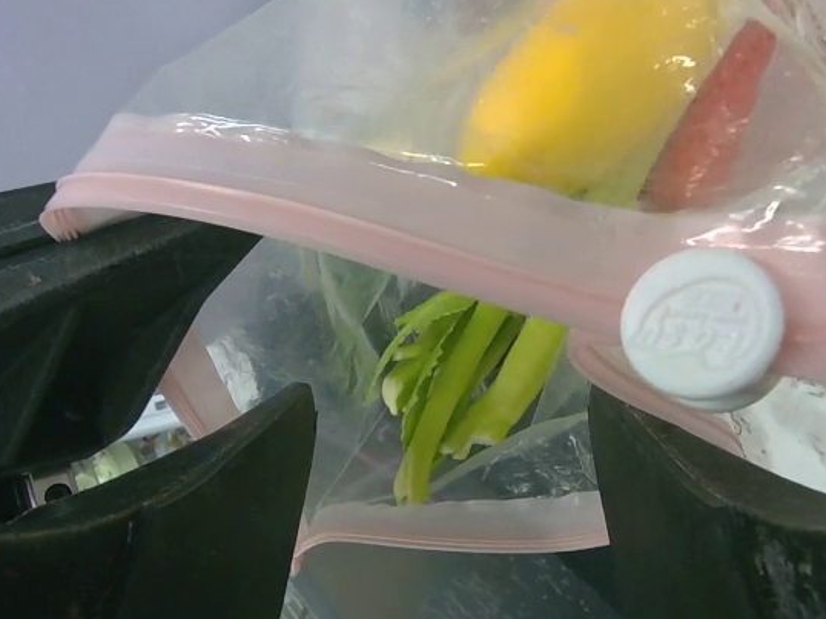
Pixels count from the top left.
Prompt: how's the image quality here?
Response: it's a bit soft and grainy, with bright glare on the shiny plastic.

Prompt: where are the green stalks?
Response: inside the clear zip bag

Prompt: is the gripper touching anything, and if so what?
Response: looks like the plastic bag's edge

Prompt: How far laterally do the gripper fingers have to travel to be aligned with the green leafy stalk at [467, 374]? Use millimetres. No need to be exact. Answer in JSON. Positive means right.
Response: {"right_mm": 4}

